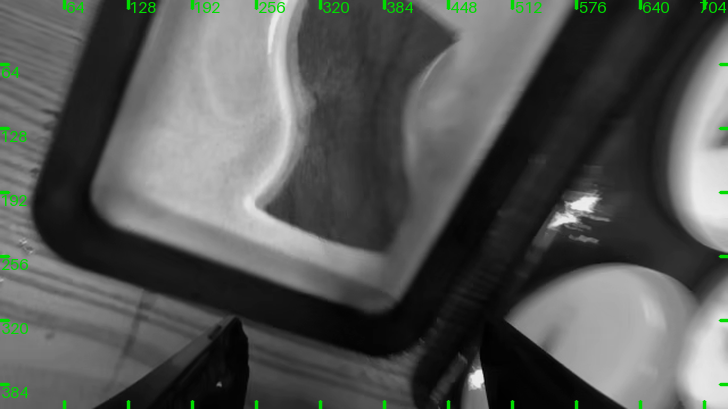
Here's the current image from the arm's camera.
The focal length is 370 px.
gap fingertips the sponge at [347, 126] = 0.097 m
